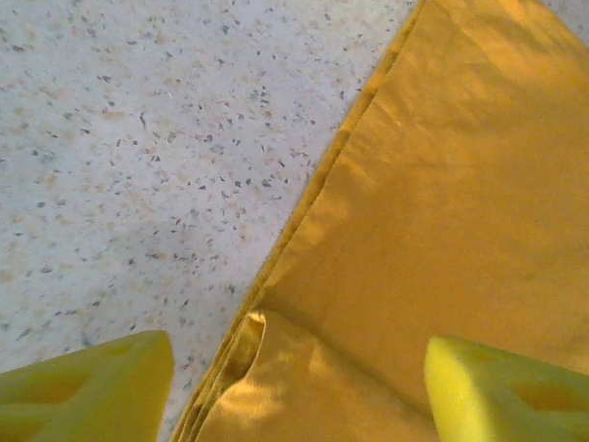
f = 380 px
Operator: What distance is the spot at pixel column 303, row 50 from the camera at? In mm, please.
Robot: Maybe 174 mm.
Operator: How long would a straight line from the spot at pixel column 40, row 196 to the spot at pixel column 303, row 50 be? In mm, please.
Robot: Looks like 125 mm.
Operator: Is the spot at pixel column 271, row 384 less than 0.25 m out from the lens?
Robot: Yes.
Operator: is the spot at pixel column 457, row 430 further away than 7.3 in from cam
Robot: No.
